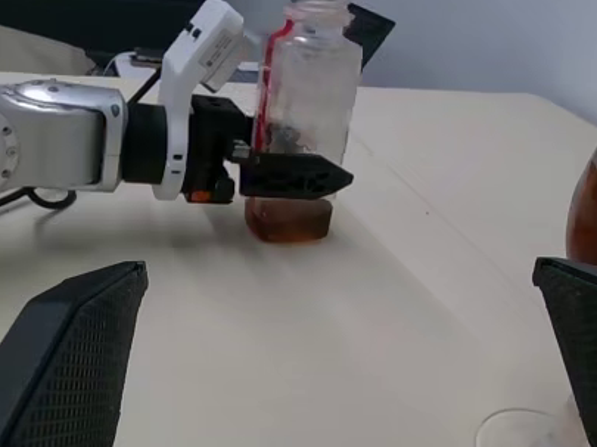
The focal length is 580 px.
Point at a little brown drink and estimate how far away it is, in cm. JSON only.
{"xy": [288, 217], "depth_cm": 41.1}
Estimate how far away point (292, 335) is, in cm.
33.1
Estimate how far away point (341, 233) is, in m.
0.444
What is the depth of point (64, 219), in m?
0.399
